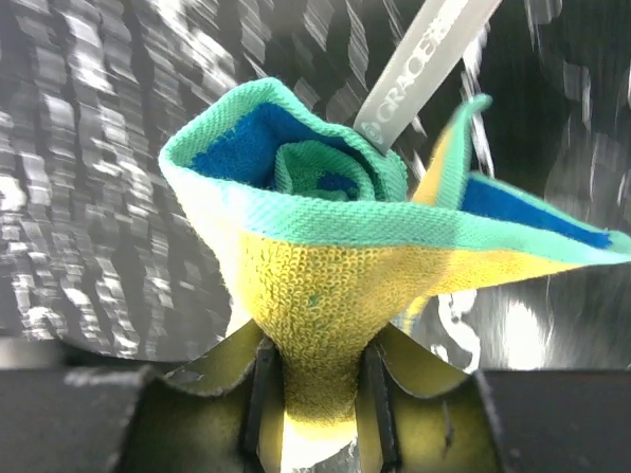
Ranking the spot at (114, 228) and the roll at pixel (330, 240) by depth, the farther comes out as the spot at (114, 228).
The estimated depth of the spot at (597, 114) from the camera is 21.7 centimetres.
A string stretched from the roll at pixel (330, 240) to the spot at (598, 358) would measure 24.4 centimetres.
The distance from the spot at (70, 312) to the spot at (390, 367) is 46.8 centimetres.
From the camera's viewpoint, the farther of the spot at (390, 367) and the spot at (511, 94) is the spot at (511, 94).
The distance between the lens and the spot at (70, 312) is 45.0 centimetres.
